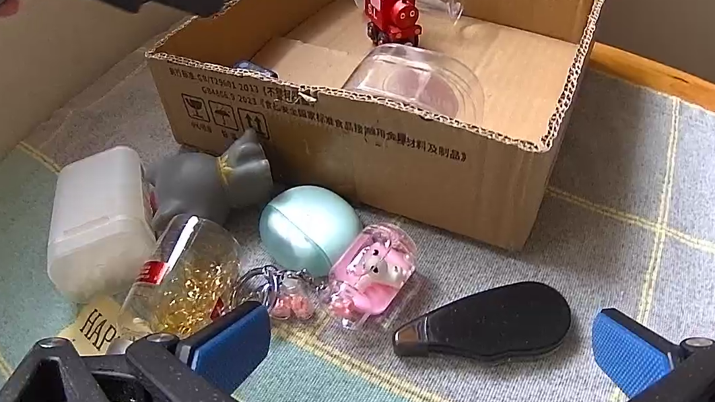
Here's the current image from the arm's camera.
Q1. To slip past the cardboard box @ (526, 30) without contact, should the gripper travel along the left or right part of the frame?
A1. left

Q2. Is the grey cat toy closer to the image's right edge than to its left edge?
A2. no

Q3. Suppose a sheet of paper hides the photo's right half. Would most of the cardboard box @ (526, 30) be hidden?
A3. yes

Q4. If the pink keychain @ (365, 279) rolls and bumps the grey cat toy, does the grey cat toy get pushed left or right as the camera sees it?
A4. left

